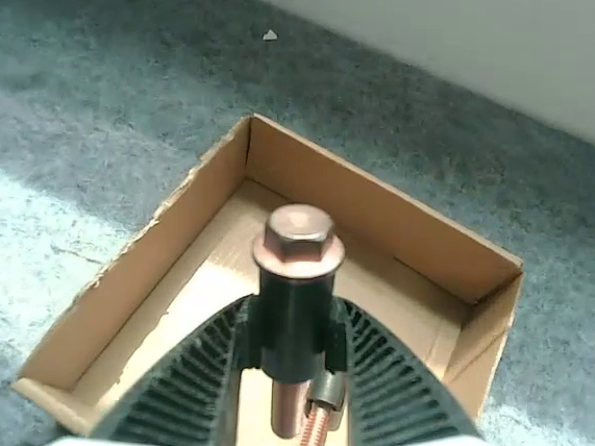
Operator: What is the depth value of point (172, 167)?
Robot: Somewhere near 28.0 cm.
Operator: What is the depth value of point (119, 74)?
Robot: Somewhere near 30.9 cm.
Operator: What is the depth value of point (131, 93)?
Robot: Somewhere near 30.3 cm.
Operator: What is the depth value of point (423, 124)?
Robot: Somewhere near 32.6 cm.
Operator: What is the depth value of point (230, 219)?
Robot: Somewhere near 26.4 cm.
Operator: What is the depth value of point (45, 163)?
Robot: Somewhere near 27.0 cm.
